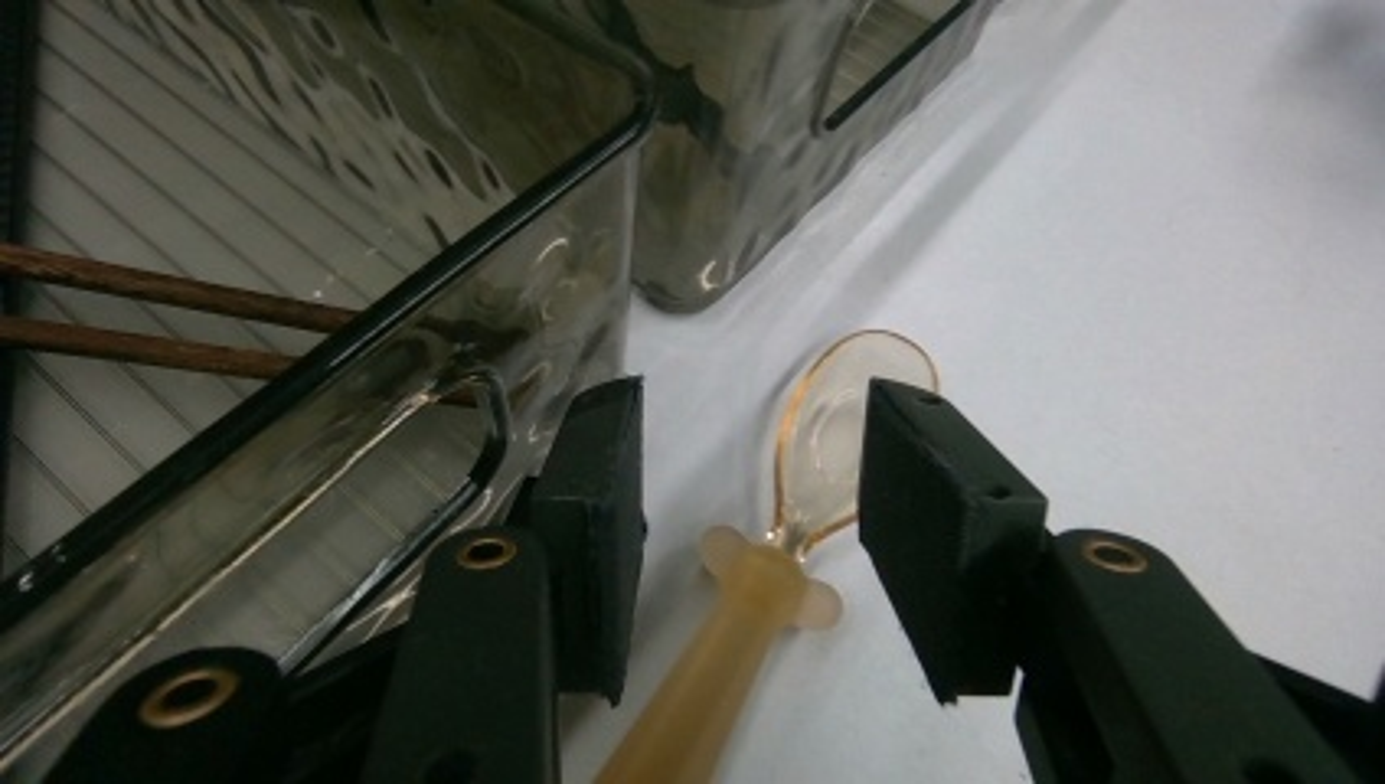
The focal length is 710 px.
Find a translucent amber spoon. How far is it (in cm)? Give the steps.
Position in the image: (772, 599)
Opposite edges: (703, 538), (837, 597)
Span in the image = √((837 - 703)² + (597 - 538)²) = 146 px
Real span ≈ 2.8 cm
Distance = focal length × real span / span in the image = 710 × 2.8 / 146 = 13.6 cm
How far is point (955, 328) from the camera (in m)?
0.172
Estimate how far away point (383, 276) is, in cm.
15.7
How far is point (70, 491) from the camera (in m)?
0.126
